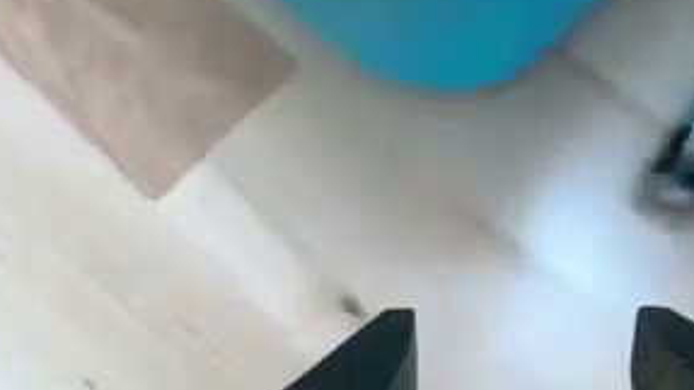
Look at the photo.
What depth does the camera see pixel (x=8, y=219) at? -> 18.5 centimetres.
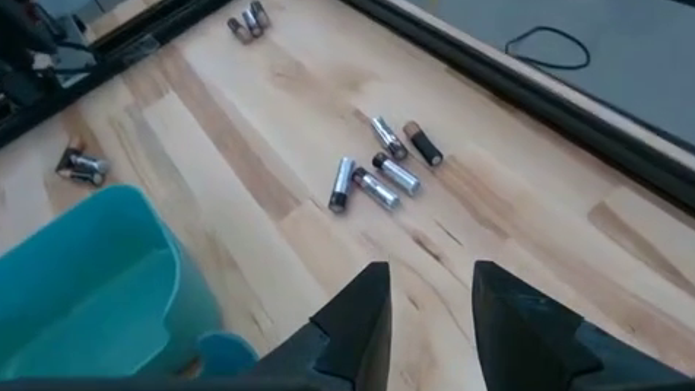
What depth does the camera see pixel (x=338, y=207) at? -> 39.6 centimetres.
